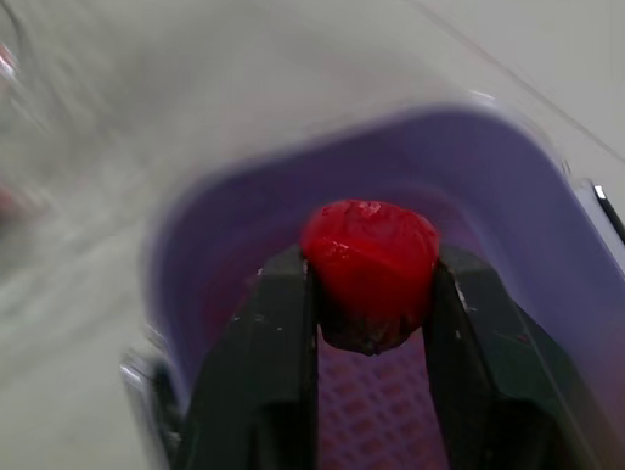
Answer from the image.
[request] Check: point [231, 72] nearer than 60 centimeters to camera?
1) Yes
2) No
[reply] 1
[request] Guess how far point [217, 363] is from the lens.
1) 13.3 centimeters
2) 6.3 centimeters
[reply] 2
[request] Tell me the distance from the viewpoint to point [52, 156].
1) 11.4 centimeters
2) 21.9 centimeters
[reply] 2
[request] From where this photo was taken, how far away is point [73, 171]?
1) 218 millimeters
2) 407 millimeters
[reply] 1
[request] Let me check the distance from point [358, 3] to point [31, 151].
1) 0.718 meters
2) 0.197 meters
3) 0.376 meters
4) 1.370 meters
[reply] 2
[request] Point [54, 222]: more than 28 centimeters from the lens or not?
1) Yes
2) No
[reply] 2
